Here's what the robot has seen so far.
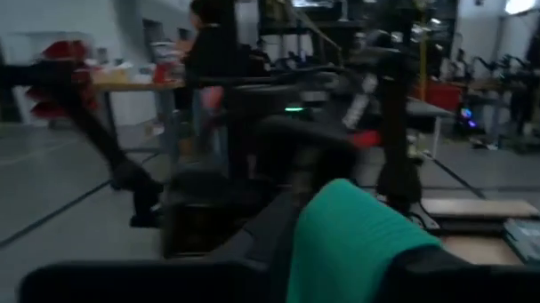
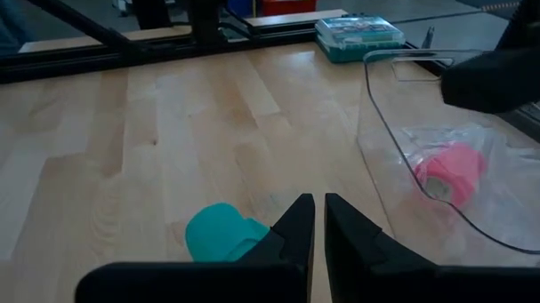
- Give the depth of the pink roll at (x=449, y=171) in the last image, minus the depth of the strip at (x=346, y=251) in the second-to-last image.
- 9.8 inches.
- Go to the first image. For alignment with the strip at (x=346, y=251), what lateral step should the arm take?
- 0.2 inches to the right.
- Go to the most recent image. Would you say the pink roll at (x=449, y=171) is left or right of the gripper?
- Right.
